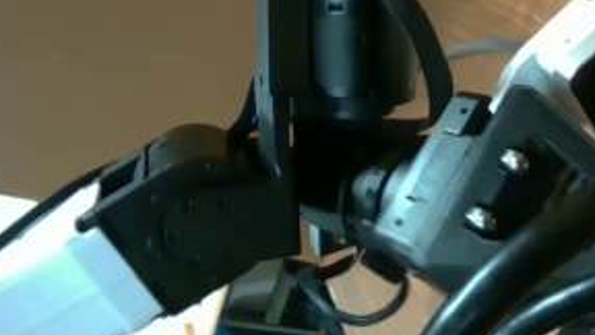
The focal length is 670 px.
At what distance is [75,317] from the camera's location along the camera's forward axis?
0.28m

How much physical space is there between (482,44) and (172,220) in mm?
403

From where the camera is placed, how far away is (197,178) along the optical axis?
26.5cm

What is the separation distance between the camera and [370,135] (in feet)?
0.91

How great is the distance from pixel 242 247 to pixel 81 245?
0.06m

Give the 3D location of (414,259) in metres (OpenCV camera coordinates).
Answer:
(0.037, 0.029, 0.209)

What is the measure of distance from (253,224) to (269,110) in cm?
4.6

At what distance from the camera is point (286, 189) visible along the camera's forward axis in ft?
0.89

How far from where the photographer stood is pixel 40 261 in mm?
271

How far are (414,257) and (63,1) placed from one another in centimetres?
69.0

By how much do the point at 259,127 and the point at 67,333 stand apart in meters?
0.12

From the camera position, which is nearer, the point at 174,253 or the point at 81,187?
the point at 174,253

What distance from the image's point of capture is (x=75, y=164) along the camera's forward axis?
874 millimetres

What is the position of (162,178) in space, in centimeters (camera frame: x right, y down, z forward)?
(-5.1, 0.5, 26.4)

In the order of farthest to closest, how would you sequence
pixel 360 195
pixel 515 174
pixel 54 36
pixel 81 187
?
1. pixel 54 36
2. pixel 81 187
3. pixel 360 195
4. pixel 515 174

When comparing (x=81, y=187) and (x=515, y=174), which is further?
(x=81, y=187)

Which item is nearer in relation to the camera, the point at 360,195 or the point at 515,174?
the point at 515,174

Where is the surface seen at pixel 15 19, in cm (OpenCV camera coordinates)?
(-31.2, -16.4, 79.9)

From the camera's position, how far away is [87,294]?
277 mm

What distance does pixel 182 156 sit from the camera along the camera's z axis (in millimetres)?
272

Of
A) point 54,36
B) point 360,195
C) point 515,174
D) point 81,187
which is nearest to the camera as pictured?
point 515,174

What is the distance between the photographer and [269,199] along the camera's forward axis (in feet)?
0.89

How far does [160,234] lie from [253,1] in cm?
57.8
